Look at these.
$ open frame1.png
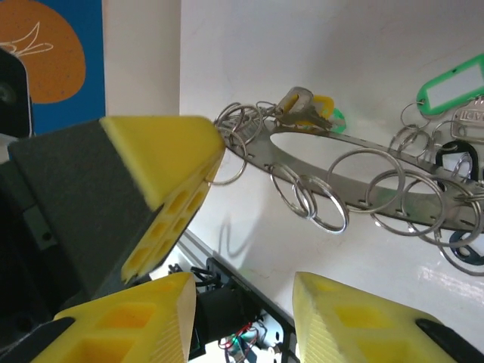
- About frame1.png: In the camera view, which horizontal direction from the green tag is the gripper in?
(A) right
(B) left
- (B)
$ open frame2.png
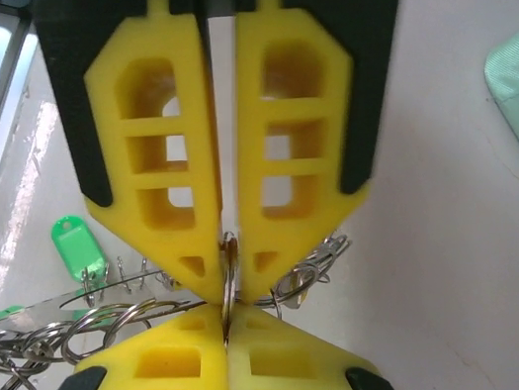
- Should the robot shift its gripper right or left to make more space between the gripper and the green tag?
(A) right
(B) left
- (A)
